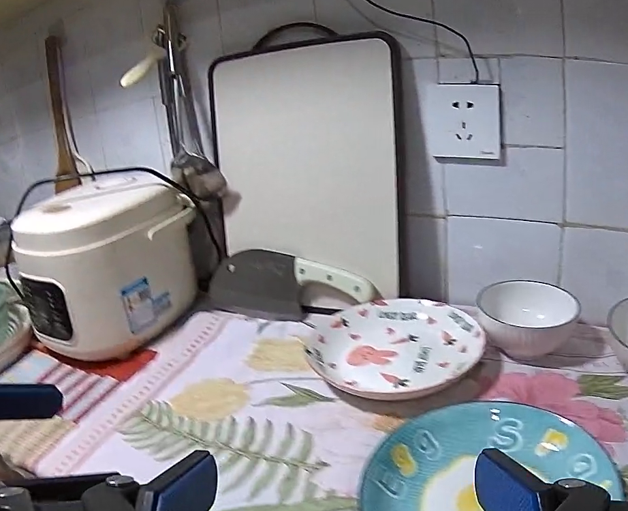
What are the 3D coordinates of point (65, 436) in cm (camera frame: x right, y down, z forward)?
(-29.0, 19.5, 50.6)

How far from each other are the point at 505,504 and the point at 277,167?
61.0 cm

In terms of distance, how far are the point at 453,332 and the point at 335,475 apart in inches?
9.56

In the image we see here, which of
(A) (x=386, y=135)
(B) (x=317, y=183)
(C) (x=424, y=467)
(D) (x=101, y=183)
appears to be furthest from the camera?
(D) (x=101, y=183)

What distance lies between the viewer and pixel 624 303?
0.50 meters

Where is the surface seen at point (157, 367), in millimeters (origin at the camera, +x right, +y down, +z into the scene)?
(-201, 136, 613)

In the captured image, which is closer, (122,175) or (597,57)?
(597,57)

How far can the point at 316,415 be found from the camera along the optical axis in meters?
0.49

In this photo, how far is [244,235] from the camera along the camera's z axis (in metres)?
0.73

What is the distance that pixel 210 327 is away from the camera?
684 millimetres

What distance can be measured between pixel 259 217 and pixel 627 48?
526mm

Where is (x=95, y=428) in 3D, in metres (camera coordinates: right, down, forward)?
(-0.251, 0.186, 0.515)

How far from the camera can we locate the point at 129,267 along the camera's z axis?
2.053ft

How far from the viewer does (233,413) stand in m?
0.51

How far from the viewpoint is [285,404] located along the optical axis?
51.8cm

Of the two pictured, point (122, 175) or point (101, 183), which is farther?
point (122, 175)

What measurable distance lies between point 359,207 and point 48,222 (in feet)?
1.31

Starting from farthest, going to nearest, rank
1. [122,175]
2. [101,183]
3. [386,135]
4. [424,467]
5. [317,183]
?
[122,175]
[101,183]
[317,183]
[386,135]
[424,467]

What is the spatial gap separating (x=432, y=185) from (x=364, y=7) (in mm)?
246

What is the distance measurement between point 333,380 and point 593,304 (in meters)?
0.35

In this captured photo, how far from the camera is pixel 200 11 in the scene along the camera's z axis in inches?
26.70

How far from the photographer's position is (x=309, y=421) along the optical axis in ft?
1.58

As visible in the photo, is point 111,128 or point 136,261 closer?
point 136,261
